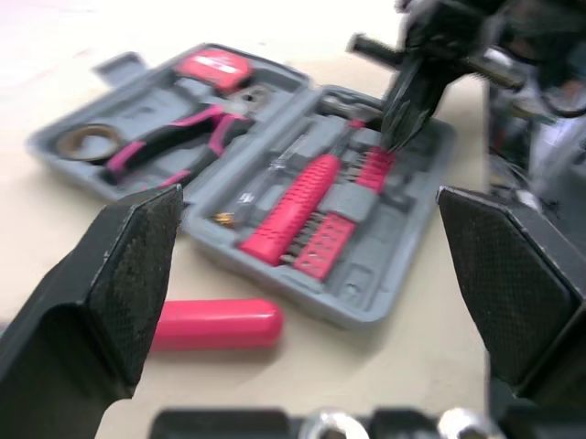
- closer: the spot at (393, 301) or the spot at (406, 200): The spot at (393, 301)
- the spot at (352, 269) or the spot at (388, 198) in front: The spot at (352, 269)
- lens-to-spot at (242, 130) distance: 272 mm
